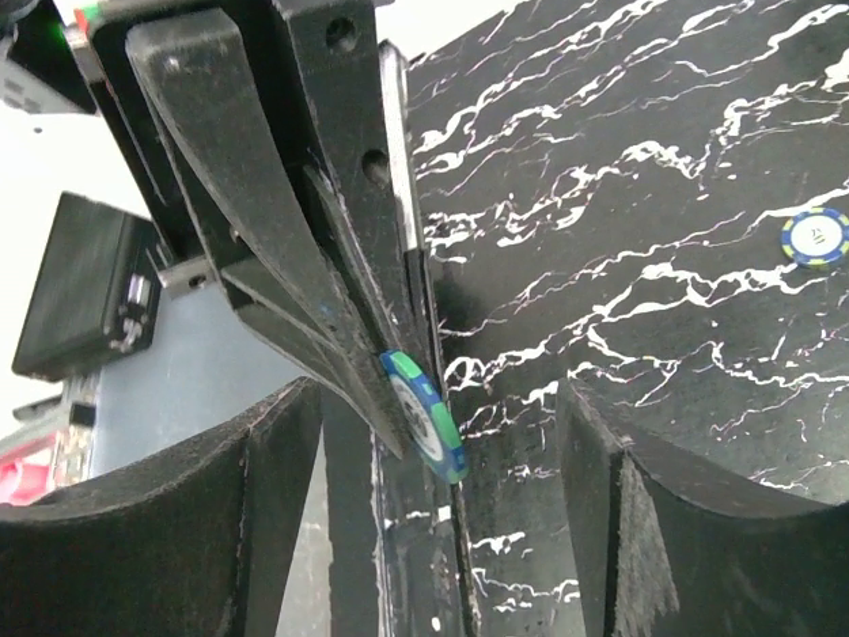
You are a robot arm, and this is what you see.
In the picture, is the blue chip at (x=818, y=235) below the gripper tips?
no
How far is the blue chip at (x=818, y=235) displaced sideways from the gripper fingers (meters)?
right 0.233 m
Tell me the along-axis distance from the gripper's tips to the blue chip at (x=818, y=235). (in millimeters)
192 mm
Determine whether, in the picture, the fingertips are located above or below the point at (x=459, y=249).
below
